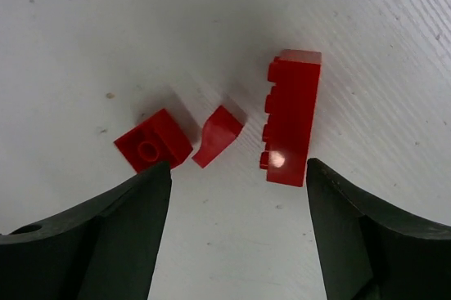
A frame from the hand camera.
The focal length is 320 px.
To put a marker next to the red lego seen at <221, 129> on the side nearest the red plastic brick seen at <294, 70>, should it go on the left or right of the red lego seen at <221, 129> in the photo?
right
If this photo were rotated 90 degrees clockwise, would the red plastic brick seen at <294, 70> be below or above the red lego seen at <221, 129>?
below
